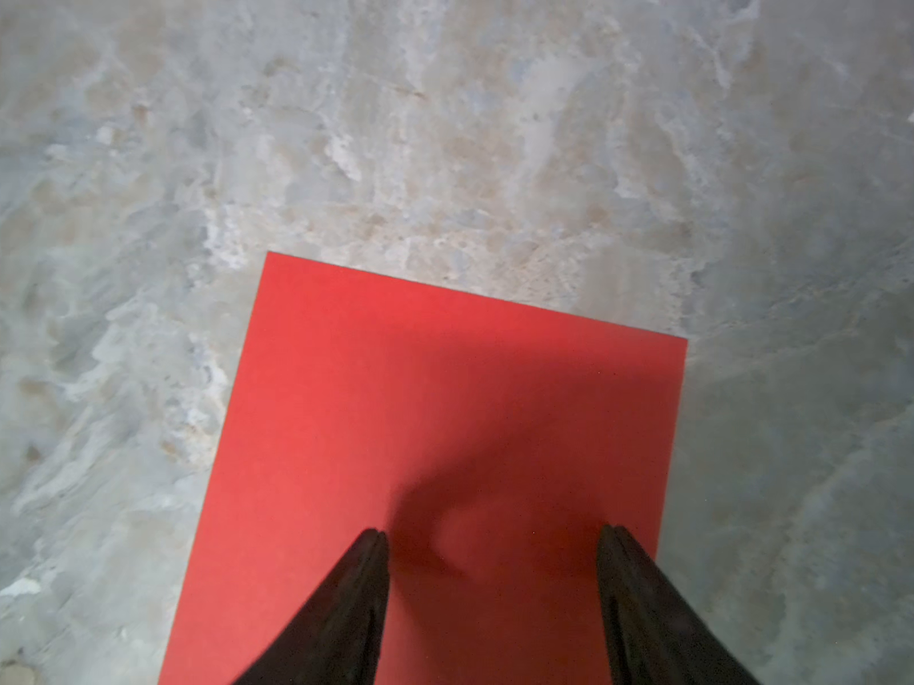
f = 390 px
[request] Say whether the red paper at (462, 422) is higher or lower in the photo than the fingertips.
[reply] Higher.
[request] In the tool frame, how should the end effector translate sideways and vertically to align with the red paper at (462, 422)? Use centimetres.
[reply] 0.7 cm left, 2.3 cm up.
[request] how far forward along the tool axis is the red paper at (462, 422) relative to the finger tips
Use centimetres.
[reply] 2.1 cm forward.
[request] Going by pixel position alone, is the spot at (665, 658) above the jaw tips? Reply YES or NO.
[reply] NO.
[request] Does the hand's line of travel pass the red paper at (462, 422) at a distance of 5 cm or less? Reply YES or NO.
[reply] YES
